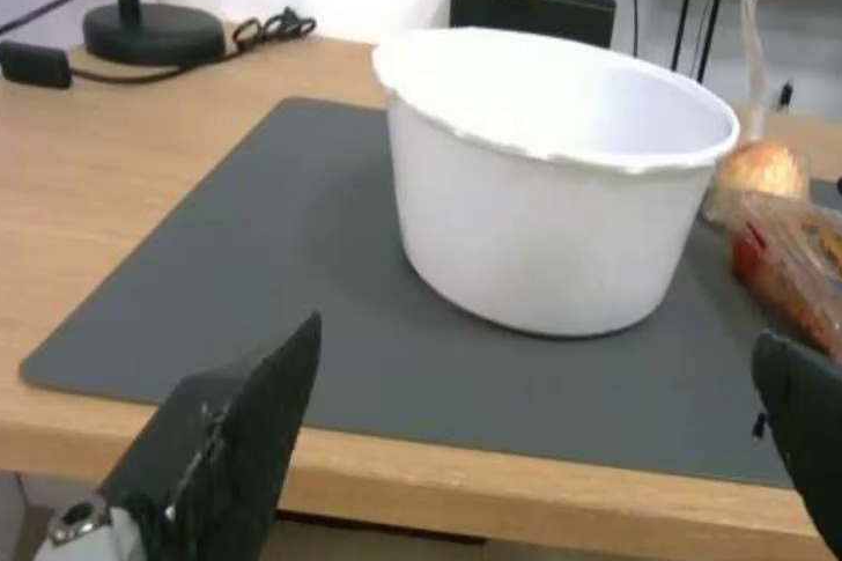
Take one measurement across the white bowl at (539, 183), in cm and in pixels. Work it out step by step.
Actual span: about 18.0 cm
Edge pixels: (391, 145), (691, 223)
Span in pixels = sqrt((691 - 391)^2 + (223 - 145)^2) = 310 px
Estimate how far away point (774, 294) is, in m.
0.382
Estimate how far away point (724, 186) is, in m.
0.470
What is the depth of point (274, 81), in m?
0.633
